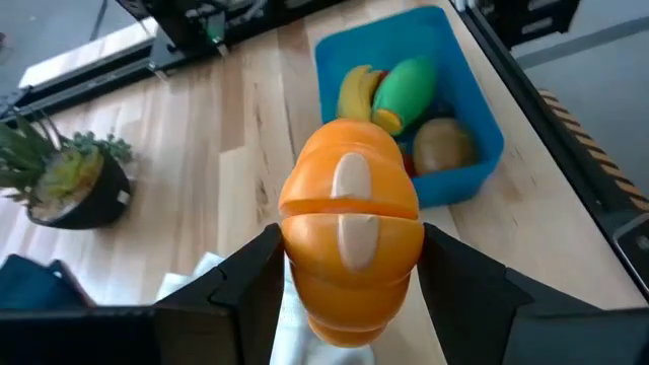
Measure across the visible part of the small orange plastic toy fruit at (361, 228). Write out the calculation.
True size ≈ 3.9 cm
Edges: (286, 248), (417, 215)
Size in the image = √((417 − 286)² + (248 − 215)²) = 135 px
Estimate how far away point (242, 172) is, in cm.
36.7
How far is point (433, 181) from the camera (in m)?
0.236
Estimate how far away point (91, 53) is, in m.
0.621
